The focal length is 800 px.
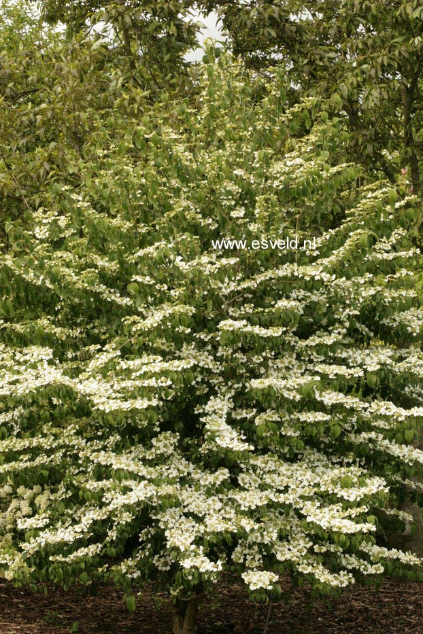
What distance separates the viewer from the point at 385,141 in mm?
9270

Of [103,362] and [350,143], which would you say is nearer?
[103,362]

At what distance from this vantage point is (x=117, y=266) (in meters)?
6.29

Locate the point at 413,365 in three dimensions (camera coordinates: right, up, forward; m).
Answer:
(1.58, -0.38, 6.29)

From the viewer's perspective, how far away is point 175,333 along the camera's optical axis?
5678mm

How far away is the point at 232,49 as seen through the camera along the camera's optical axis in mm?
10038

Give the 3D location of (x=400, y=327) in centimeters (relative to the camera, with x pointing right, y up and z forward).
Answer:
(152, -8, 645)

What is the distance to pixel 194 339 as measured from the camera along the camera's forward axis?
19.8ft

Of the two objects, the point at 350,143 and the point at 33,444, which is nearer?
the point at 33,444

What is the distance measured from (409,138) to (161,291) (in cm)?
460

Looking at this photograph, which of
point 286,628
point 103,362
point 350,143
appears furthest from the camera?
point 350,143

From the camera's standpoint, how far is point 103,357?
5.73 m

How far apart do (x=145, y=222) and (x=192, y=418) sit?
5.37 ft

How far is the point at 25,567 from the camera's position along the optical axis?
6328 mm

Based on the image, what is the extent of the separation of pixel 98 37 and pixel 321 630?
7.12 meters

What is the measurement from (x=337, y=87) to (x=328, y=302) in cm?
371

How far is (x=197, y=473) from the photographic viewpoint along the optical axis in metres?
5.94

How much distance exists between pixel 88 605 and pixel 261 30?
6.64 metres

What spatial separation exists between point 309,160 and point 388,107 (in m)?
2.45

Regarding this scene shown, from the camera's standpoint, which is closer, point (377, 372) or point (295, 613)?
point (377, 372)

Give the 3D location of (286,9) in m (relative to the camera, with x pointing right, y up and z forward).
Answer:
(0.87, 3.56, 9.37)

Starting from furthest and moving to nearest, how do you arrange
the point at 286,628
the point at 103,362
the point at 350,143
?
1. the point at 350,143
2. the point at 286,628
3. the point at 103,362

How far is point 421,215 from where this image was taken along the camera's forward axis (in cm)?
772
